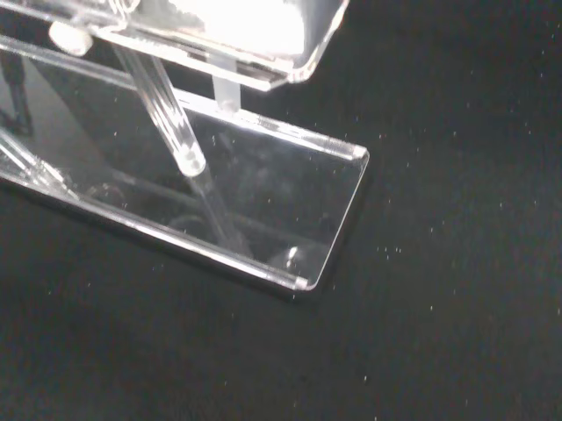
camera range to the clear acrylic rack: 32 centimetres
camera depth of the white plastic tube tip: 19 centimetres
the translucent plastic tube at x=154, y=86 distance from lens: 25 centimetres
